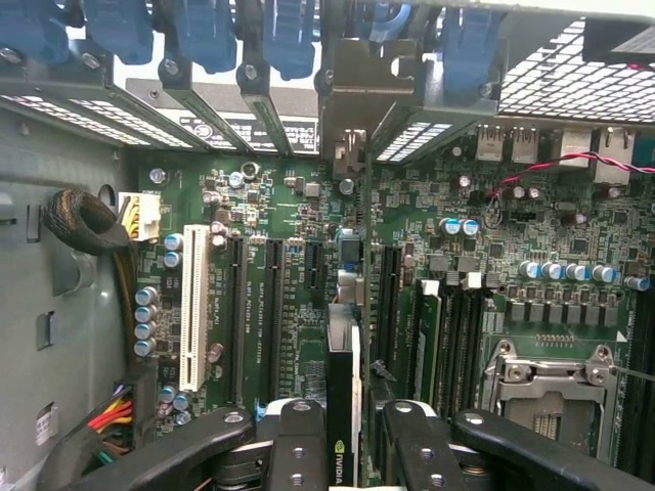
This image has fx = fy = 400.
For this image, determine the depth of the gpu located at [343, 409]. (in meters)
0.132 meters or so.
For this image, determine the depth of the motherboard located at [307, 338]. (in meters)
0.220 meters or so.
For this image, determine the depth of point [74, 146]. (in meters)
0.167 meters or so.
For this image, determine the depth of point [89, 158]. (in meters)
0.179 meters or so.
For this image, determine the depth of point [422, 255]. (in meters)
0.217 meters or so.
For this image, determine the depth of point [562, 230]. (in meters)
0.217 meters or so.
